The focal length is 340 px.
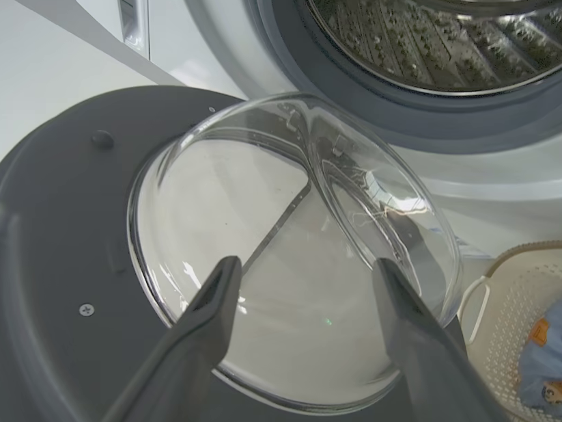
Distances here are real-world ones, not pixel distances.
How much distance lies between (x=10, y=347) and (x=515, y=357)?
1.921ft

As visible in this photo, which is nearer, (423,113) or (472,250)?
(423,113)

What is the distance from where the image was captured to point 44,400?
0.16m

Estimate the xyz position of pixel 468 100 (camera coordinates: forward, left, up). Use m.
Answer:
(0.415, -0.237, 0.140)

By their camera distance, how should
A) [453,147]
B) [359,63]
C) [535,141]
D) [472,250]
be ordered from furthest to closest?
[472,250] → [359,63] → [453,147] → [535,141]

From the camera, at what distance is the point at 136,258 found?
0.747 feet

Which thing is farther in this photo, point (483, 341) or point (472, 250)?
point (472, 250)

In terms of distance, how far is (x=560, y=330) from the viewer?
432 millimetres

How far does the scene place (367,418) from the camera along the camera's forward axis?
217 mm

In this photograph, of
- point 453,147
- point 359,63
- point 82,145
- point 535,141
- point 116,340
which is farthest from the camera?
point 359,63

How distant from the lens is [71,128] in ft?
0.91

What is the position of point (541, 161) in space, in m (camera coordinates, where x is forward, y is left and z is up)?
(0.346, -0.280, 0.053)

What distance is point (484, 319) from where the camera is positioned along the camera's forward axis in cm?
47.9

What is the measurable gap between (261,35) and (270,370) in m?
0.31

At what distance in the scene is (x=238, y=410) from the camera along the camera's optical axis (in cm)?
19.9

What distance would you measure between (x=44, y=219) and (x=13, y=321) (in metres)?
0.07

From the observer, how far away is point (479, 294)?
1.592ft

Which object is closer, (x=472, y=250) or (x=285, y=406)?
(x=285, y=406)

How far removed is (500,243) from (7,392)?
63.0 cm

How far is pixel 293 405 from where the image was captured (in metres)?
0.21

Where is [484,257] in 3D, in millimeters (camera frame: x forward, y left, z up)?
(635, -394, -91)

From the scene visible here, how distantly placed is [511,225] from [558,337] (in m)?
0.16

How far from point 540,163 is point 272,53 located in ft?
1.03
